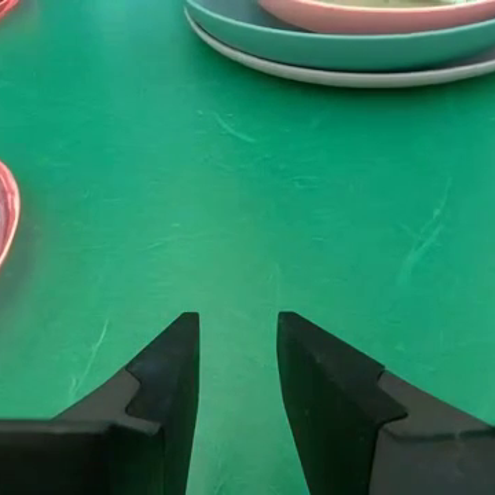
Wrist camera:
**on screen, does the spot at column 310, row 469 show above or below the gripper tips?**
below

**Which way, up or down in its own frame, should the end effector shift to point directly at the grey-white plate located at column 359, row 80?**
up

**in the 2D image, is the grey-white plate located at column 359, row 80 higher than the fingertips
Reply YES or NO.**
YES

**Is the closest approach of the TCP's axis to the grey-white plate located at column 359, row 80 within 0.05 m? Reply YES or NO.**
NO

